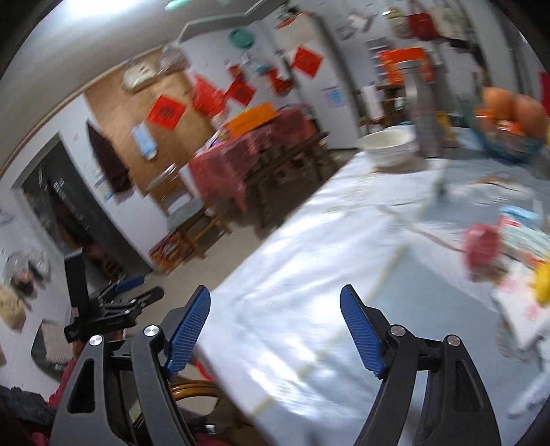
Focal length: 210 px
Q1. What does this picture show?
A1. A tilted view of a cluttered room shows a table with a pale, shiny cover in front, a red-covered table and a chair further back, red diamond-shaped decorations on the wall, and black gripper fingers at the bottom.

Q2. Is the tablecloth at pixel column 309, row 292 or the surface at column 141, row 269 the nearer one?
A2. the tablecloth at pixel column 309, row 292

Q3. Which is at a greater distance from the camera, the surface at column 379, row 365 or the surface at column 313, row 93?
A3. the surface at column 313, row 93

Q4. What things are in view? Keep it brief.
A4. Tables, a chair, a white bowl, orange round items, red wall decorations, black gripper fingers

